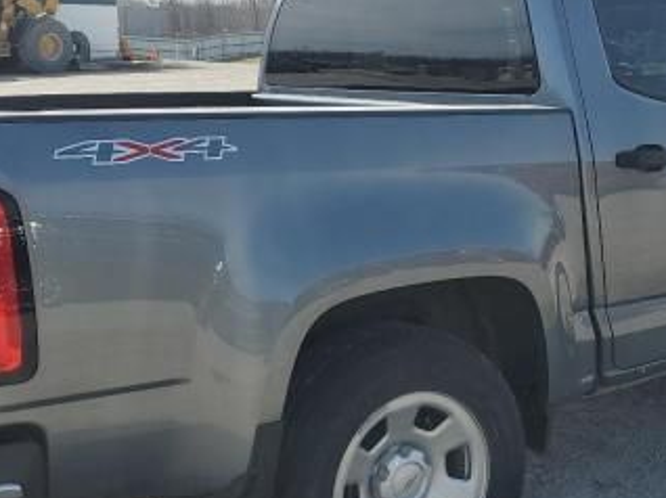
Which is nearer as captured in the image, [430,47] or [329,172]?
[329,172]

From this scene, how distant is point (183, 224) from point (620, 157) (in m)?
1.57

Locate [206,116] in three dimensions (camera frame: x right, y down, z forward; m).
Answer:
(-0.30, -0.31, 2.58)

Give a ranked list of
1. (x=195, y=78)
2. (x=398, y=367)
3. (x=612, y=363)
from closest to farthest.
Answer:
(x=398, y=367) → (x=612, y=363) → (x=195, y=78)

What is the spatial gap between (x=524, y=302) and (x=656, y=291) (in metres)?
0.61

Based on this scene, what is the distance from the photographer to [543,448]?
347cm

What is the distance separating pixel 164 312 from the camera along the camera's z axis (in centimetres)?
252

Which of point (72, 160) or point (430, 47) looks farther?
point (430, 47)

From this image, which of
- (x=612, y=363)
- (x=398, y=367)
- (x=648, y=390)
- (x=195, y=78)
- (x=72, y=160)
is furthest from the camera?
(x=195, y=78)

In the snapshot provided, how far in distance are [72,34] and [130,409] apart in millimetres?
30678

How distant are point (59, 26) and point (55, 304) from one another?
28.8 meters

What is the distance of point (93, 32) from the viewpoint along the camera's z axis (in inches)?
1629

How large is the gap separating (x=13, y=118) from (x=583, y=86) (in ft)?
5.96

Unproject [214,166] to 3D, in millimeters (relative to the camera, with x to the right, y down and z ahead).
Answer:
(-273, -191, 2541)

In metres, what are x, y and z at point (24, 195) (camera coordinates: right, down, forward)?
(-0.65, -0.11, 2.34)

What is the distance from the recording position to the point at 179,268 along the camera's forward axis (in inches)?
98.7

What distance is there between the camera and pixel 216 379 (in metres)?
2.59

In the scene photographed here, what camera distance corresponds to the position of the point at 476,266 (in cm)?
303

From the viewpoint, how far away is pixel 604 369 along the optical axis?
351 cm

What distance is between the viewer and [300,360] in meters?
2.88

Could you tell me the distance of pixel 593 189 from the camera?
3331mm

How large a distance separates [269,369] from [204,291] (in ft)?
0.84

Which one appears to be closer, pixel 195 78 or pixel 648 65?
pixel 648 65
